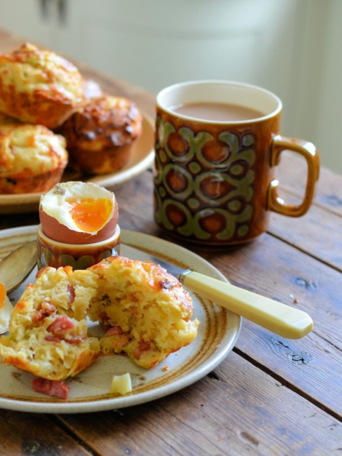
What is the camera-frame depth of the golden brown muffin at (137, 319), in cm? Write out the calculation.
Edges: (143, 261), (143, 368)
Actual span across the line of sight ~ 5.7 cm
Span in the image = 368 - 261 = 107 px
Focal length ~ 950 px
Distance from the camera = focal length * actual span / span in the image = 950 * 5.7 / 107 = 50.6 cm
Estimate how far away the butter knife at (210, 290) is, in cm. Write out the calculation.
Edges: (122, 253), (313, 330)
Actual span across the line of sight ~ 11.4 cm
Span in the image = sqrt((313 - 122)**2 + (330 - 253)**2) = 206 px
Distance from the camera = focal length * actual span / span in the image = 950 * 11.4 / 206 = 52.6 cm
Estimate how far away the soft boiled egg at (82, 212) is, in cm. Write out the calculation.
Edges: (38, 211), (117, 211)
Actual span across the line of sight ~ 4.6 cm
Span in the image = 117 - 38 = 79 px
Distance from the camera = focal length * actual span / span in the image = 950 * 4.6 / 79 = 55.3 cm
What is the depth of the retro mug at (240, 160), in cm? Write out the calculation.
Edges: (153, 163), (320, 162)
Actual span across the line of sight ~ 10.9 cm
Span in the image = sqrt((320 - 153)**2 + (163 - 162)**2) = 167 px
Distance from the camera = focal length * actual span / span in the image = 950 * 10.9 / 167 = 62.0 cm
